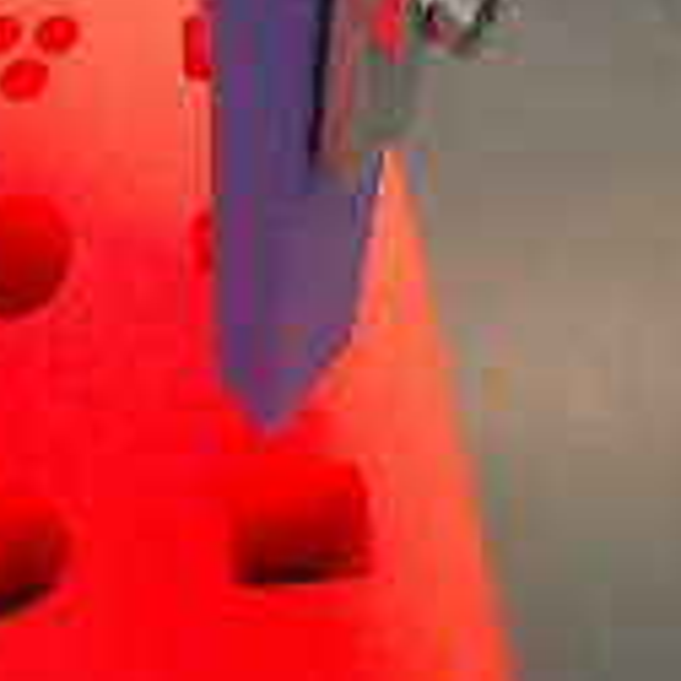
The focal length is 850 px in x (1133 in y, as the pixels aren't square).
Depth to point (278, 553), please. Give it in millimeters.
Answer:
249 millimeters from the camera.
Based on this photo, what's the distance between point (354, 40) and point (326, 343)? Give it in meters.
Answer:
Close to 0.082 meters.
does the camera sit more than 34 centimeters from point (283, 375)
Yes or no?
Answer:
no
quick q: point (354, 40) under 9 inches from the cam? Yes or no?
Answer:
yes
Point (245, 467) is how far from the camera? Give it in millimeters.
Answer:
The depth is 220 millimeters.
